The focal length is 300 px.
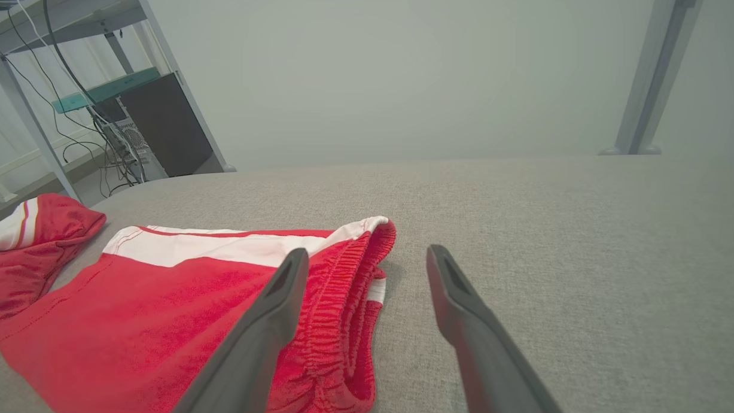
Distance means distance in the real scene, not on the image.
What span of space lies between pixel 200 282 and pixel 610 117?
2.301 feet

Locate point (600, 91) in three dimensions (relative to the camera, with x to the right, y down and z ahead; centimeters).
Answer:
(41.5, -20.5, 53.3)

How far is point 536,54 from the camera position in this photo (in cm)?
53.1

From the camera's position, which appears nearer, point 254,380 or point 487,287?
point 254,380

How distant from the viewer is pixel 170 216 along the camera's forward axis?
375 mm

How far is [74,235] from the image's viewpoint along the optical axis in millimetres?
334

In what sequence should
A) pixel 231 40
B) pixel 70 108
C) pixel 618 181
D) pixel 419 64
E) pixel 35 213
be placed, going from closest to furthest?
pixel 618 181
pixel 35 213
pixel 419 64
pixel 231 40
pixel 70 108

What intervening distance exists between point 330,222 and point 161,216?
0.831 feet

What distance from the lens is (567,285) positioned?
186mm

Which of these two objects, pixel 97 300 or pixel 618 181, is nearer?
pixel 97 300

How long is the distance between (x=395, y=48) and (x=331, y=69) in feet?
0.47

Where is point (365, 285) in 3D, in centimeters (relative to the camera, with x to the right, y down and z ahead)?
(-0.1, 4.8, 17.6)

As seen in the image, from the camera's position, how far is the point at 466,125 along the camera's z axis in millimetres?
629

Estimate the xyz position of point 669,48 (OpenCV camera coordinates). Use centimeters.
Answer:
(49.0, -25.7, 47.4)

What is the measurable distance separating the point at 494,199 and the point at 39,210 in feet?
1.70

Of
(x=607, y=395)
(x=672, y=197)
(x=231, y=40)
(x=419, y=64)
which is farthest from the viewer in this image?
(x=231, y=40)

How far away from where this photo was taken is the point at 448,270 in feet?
0.30

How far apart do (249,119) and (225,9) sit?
23.2 centimetres

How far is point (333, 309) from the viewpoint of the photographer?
0.14 meters

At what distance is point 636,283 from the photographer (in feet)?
0.58

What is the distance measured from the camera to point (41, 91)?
4.429 ft

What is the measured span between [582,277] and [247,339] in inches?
8.22

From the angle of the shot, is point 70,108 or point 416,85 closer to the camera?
point 416,85
